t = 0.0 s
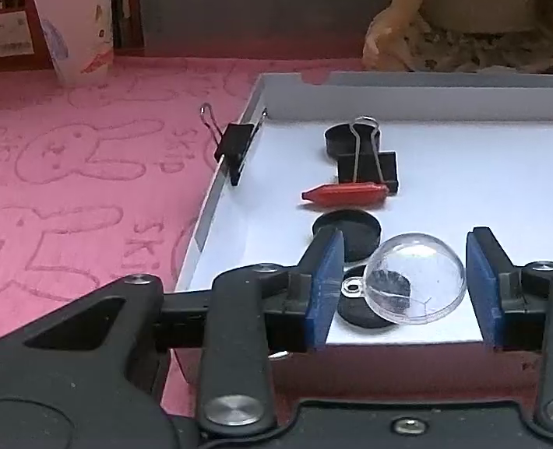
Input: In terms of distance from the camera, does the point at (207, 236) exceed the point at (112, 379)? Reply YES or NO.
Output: YES
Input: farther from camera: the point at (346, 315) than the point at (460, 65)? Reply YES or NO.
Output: NO
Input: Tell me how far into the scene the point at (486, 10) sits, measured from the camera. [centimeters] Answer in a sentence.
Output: Seen from the camera, the point at (486, 10) lies at a depth of 40.6 cm.
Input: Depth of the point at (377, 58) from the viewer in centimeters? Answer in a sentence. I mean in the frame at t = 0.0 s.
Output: The estimated depth of the point at (377, 58) from the camera is 38.8 cm.
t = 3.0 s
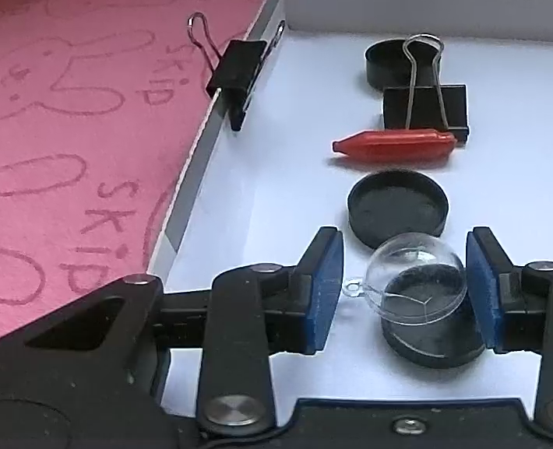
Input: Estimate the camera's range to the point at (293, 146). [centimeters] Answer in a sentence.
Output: The distance between the lens and the point at (293, 146) is 22.8 cm.
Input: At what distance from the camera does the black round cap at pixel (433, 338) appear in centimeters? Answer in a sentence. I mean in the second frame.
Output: The camera is separated from the black round cap at pixel (433, 338) by 15.1 cm.
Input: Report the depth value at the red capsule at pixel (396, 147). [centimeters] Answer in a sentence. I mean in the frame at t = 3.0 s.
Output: The camera is separated from the red capsule at pixel (396, 147) by 21.0 cm.
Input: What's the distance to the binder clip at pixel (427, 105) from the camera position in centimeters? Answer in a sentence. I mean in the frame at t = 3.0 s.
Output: Along the camera's viewing axis, the binder clip at pixel (427, 105) is 21.9 cm out.
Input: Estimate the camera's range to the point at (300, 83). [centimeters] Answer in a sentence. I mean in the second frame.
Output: Looking through the camera, the point at (300, 83) is about 25.6 cm away.
